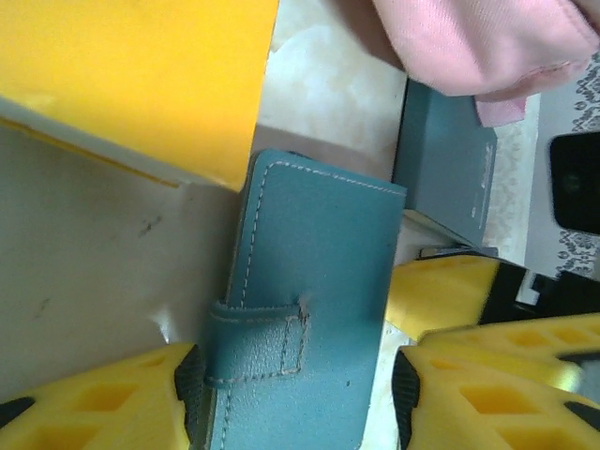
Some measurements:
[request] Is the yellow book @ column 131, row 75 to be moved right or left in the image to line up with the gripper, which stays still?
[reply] Right.
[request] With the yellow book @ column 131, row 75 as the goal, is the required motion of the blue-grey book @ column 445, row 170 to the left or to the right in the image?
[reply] Left.
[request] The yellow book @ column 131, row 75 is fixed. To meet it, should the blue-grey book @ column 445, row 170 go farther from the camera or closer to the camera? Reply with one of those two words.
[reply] Closer.
